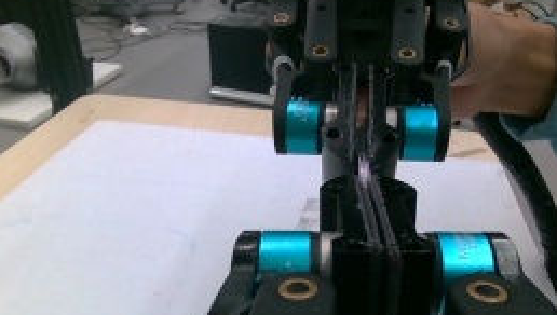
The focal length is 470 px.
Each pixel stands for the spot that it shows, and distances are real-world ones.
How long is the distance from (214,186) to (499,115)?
29.9 centimetres

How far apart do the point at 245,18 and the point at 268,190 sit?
1.959 meters

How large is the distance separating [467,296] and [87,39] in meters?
3.171

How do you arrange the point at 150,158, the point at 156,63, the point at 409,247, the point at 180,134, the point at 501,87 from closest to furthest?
the point at 409,247, the point at 501,87, the point at 150,158, the point at 180,134, the point at 156,63

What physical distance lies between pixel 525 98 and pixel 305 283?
0.225 meters

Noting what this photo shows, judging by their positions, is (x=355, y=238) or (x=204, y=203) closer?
(x=355, y=238)

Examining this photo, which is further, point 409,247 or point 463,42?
point 463,42

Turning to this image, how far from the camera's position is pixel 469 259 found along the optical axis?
0.082m

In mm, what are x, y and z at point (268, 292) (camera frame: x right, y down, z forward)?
(-1, 21, 71)

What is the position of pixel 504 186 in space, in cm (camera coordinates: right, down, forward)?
(25.1, 3.2, 50.0)

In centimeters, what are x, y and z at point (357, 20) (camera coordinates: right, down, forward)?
(2.8, -4.8, 16.7)

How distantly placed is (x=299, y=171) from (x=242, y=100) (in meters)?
1.681

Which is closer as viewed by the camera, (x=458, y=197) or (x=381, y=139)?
(x=381, y=139)

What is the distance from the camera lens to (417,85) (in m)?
0.142

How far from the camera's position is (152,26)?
10.423 feet

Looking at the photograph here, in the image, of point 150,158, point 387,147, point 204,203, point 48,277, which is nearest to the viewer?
point 387,147

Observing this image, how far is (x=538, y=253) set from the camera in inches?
15.88

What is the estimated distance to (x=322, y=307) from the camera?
2.63 inches

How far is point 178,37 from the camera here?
3023mm

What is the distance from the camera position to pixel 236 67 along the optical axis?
216.7 cm

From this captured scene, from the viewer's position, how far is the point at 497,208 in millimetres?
465

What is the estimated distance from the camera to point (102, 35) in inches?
117.97

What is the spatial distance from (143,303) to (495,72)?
287 millimetres
